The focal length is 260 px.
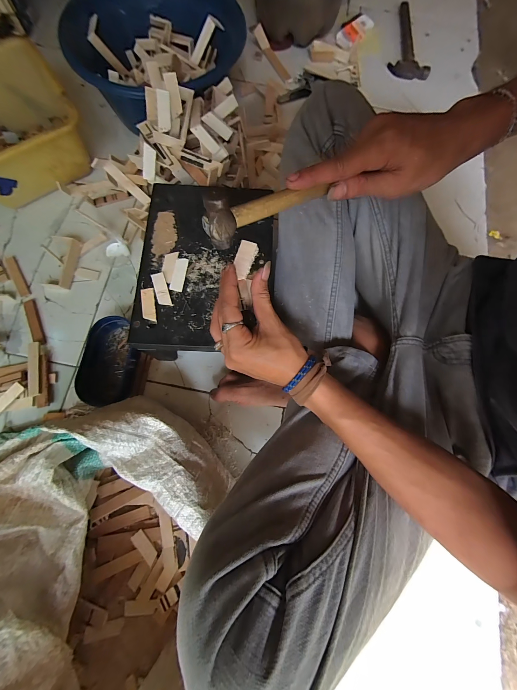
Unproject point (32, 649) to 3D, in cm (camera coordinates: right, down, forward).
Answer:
(-23.5, 31.6, 26.9)

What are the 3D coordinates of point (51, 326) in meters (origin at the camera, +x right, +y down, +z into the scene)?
(-0.400, -0.036, 0.501)

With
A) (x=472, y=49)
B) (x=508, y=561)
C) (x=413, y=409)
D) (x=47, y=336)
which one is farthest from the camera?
(x=472, y=49)

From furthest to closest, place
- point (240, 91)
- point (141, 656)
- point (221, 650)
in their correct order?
point (240, 91)
point (141, 656)
point (221, 650)

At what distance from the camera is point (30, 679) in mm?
259

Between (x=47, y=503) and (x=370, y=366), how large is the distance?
475 mm

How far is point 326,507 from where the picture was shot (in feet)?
0.811

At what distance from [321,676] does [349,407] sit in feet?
0.633

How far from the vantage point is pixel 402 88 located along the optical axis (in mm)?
712

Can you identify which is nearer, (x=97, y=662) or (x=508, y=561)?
(x=508, y=561)

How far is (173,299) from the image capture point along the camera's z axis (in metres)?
0.384

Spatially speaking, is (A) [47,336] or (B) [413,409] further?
(A) [47,336]

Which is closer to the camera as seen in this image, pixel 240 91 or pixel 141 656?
pixel 141 656

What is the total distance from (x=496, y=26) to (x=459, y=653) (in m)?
2.016

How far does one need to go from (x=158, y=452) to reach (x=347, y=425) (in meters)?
0.246

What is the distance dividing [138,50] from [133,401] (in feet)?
2.460

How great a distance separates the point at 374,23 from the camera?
2.389 feet

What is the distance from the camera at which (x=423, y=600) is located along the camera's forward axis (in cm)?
51.0

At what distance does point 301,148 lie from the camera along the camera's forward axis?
377 millimetres

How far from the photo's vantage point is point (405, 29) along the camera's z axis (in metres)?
0.730

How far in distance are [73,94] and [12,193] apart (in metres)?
0.368

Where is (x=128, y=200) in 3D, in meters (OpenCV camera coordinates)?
(-0.280, -0.310, 0.557)

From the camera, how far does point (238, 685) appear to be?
0.521 feet
